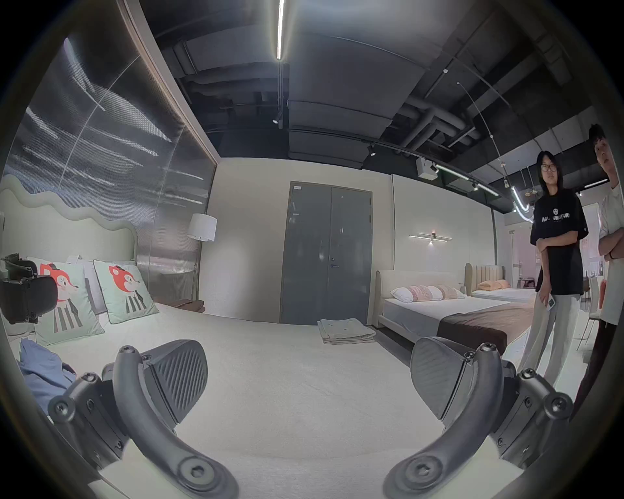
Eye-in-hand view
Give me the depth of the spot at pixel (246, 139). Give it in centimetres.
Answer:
299.0 centimetres
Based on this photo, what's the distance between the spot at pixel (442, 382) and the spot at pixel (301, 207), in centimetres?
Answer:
299.0 centimetres
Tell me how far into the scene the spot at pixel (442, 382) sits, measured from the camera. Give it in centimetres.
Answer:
11.0 centimetres
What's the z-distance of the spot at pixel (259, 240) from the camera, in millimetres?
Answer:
2834 millimetres
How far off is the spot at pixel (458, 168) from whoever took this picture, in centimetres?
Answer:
297.9 centimetres
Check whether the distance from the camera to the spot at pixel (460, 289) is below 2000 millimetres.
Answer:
no
